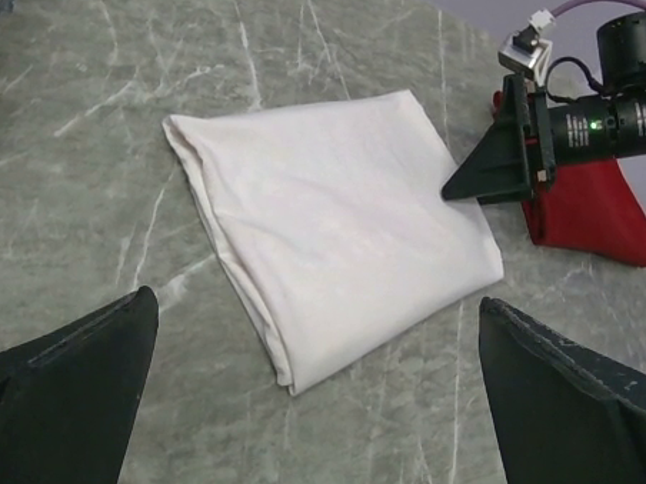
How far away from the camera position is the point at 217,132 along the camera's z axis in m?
0.425

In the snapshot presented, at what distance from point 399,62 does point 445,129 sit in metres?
0.096

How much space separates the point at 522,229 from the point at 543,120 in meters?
0.193

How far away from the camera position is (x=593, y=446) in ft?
0.264

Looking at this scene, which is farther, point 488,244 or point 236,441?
point 488,244

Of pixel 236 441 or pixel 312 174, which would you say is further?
pixel 312 174

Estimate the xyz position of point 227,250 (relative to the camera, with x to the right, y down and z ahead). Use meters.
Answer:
(-0.068, 0.006, 0.404)

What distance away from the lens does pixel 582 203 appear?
0.679m

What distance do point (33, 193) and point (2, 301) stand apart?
0.074 m

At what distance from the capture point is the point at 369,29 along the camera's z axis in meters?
0.646

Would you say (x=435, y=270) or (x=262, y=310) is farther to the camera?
(x=435, y=270)

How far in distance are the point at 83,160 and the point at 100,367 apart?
303mm

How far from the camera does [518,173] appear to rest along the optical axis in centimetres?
48.9

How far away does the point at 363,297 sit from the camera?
42.5cm

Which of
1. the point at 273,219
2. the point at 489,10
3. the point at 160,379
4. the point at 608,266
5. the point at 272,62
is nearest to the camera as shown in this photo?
the point at 160,379

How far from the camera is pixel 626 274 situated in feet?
2.429

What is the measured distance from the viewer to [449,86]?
693 millimetres

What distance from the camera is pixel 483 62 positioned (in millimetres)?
774

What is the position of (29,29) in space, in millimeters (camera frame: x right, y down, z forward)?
(-211, -153, 404)

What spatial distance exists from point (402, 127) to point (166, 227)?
266mm

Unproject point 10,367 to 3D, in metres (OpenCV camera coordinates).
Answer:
(-0.052, 0.021, 0.093)

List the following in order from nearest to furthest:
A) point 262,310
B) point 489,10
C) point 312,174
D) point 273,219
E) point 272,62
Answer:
point 262,310 < point 273,219 < point 312,174 < point 272,62 < point 489,10

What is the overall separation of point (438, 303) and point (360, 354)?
96mm
